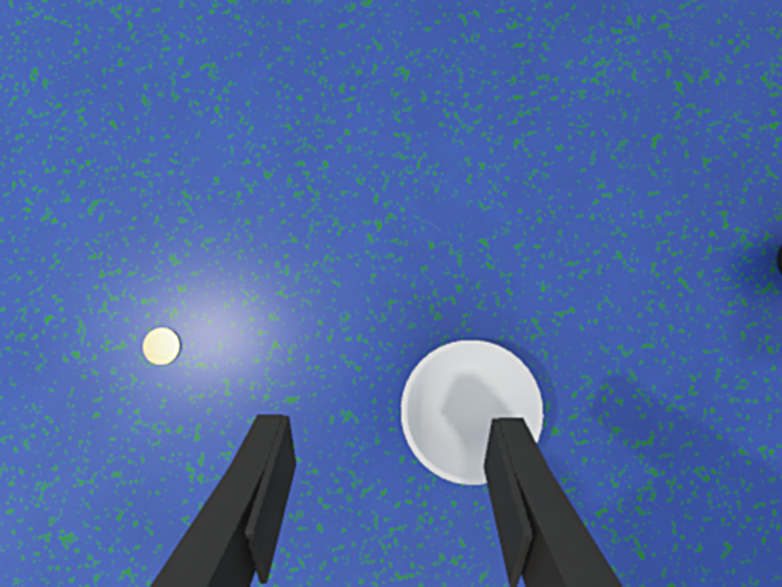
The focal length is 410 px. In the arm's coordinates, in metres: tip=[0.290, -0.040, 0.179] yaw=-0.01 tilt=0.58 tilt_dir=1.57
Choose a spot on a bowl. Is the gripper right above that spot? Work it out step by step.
Bowl: pixel (465, 405)
Spot straight below the gripper: (392, 386)
Offset right in the image ~ 0.043 m
Offset up in the image ~ -0.010 m
Image right, in the arm's axes = (cos(yaw), sin(yaw)) = (cos(-0.01), sin(-0.01)) = (1.000, -0.010)
Image up, in the arm's axes = (-sin(yaw), cos(yaw)) = (0.010, 1.000)
Move = offset right * image right + offset up * image up = 0.043 * (1.000, -0.010) + (-0.010) * (0.010, 1.000) = (0.043, -0.010) m
Target = tip + move = (0.290, -0.040) + (0.043, -0.010) = (0.333, -0.050) m
Distance to move = sqrt(0.043**2 + (-0.010)**2) = 0.044 m
Lined up (within 0.02 m)? 0.044 >= 0.02, so no
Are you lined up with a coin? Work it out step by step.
Coin: pixel (162, 346)
Spot straight below the gripper: (392, 386)
Offset right in the image ~ -0.141 m
Offset up in the image ~ 0.023 m
Image right, in the arm's axes = (cos(yaw), sin(yaw)) = (cos(-0.01), sin(-0.01)) = (1.000, -0.010)
Image up, in the arm's axes = (-sin(yaw), cos(yaw)) = (0.010, 1.000)
Move = offset right * image right + offset up * image up = -0.141 * (1.000, -0.010) + 0.023 * (0.010, 1.000) = (-0.141, 0.024) m
Target = tip + move = (0.290, -0.040) + (-0.141, 0.024) = (0.149, -0.016) m
Distance to move = sqrt((-0.141)**2 + 0.024**2) = 0.143 m
Lined up (within 0.02 m)? 0.143 >= 0.02, so no
